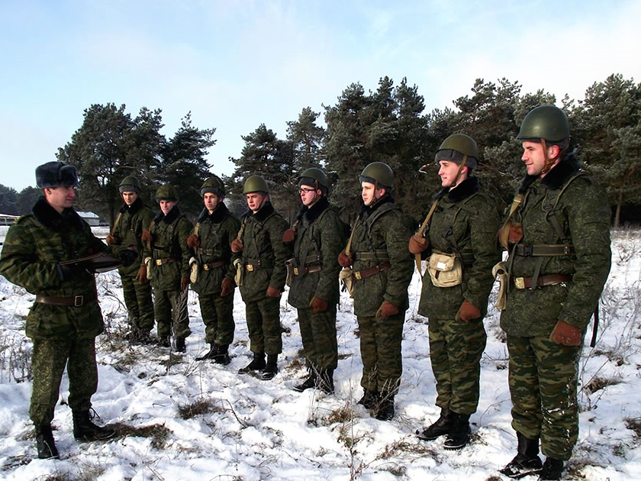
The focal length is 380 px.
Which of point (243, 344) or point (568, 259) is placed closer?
point (568, 259)

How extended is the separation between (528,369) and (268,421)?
252 cm

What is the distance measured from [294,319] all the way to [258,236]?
334 cm

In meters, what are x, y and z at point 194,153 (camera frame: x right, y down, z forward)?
(-10.78, -7.45, 32.74)

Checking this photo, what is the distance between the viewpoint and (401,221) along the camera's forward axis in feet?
13.1

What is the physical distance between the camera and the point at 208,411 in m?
4.07

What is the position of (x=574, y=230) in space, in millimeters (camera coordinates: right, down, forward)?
(1722, -70, 2580)

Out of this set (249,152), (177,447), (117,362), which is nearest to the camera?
(177,447)

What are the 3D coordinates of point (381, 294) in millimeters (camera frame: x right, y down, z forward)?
(646, 565, 3999)

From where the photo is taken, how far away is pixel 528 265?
2.82 metres

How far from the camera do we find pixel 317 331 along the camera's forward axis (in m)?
4.64

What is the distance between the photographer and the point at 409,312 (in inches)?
325

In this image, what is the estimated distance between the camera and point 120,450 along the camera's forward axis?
333 centimetres

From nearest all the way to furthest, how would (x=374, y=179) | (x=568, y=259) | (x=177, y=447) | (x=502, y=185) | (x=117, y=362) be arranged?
(x=568, y=259), (x=177, y=447), (x=374, y=179), (x=117, y=362), (x=502, y=185)

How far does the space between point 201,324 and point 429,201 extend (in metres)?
21.1

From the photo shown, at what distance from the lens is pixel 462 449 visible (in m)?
3.30

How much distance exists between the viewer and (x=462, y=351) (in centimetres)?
340

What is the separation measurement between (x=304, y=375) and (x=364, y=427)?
1709 mm

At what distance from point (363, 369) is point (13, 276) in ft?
11.3

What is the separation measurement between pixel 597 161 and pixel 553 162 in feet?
90.5

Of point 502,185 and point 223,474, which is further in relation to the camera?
point 502,185

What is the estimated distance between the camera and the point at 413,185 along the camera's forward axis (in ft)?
89.1

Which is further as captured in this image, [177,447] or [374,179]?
[374,179]
